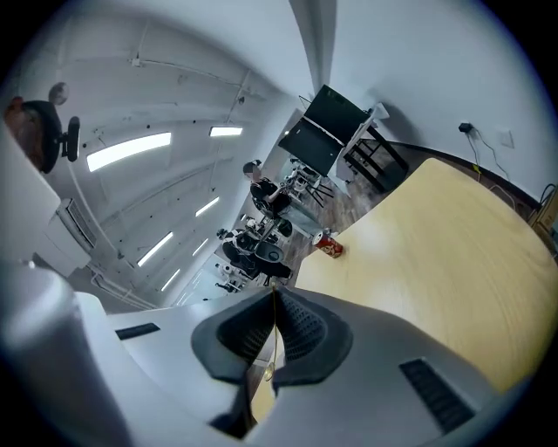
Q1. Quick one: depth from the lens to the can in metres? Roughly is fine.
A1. 0.4 m

